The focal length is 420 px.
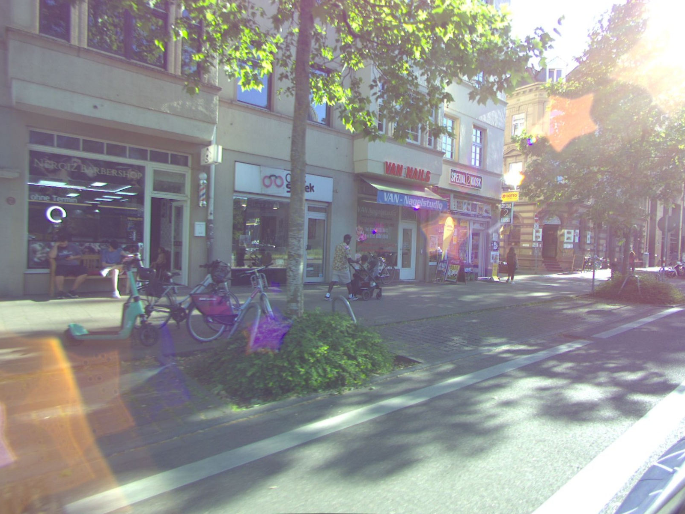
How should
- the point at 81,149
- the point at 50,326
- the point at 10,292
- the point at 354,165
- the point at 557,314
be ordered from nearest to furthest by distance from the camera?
the point at 50,326 → the point at 10,292 → the point at 81,149 → the point at 557,314 → the point at 354,165

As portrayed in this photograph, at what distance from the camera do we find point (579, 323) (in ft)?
31.5

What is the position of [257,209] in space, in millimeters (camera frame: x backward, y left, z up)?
(-21725, 4384, 2346)

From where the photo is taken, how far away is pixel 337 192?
13.9m

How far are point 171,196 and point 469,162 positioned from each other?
43.0ft

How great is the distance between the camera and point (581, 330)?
8909 millimetres

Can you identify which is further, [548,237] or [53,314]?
[548,237]

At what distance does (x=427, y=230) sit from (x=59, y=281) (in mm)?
12707

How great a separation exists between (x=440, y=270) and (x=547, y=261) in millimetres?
18200

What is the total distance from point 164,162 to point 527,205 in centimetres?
2885

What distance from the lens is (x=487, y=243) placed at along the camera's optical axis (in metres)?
20.5

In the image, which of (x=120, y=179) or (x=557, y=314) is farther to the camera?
(x=557, y=314)

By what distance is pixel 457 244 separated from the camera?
18923 millimetres

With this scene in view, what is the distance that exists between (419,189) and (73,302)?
1149 centimetres

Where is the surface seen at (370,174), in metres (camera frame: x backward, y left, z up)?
(-14.91, -0.97, 2.79)

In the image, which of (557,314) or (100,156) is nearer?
(100,156)

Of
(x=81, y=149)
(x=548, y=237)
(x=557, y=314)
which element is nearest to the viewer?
(x=81, y=149)

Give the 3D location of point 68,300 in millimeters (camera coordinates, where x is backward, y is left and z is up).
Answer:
(-8295, 5478, -823)

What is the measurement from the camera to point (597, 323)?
9.86 m

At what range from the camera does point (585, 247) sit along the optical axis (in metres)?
33.4

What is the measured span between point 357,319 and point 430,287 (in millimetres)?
6877

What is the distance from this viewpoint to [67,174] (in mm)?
9041

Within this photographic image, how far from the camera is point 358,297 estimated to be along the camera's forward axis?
11.1 m
